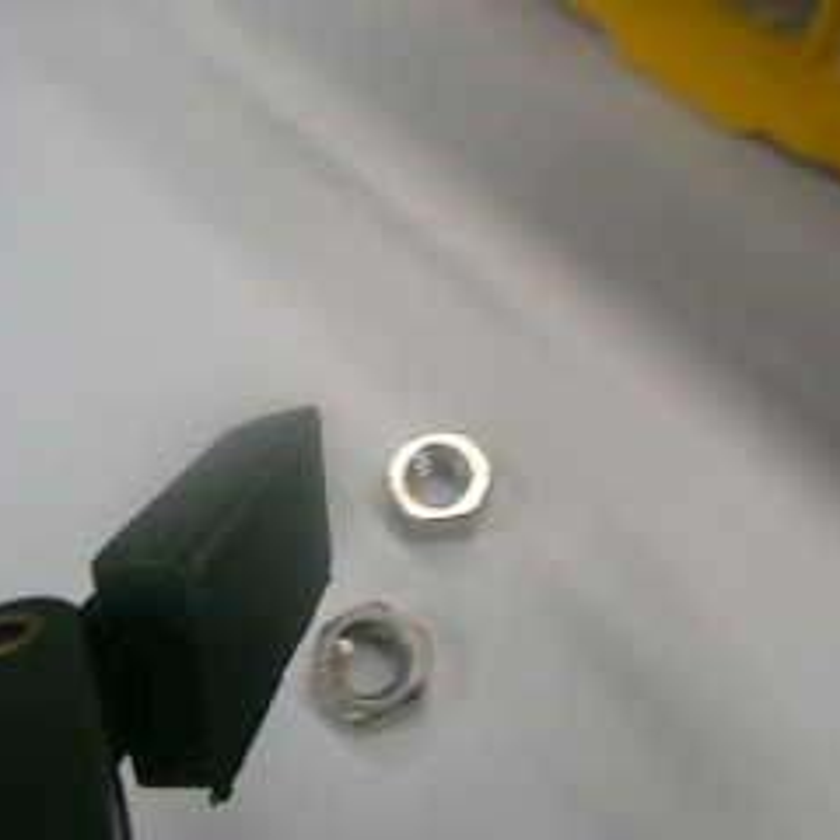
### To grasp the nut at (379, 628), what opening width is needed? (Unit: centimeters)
2.1 cm

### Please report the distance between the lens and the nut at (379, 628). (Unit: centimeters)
15.2 cm

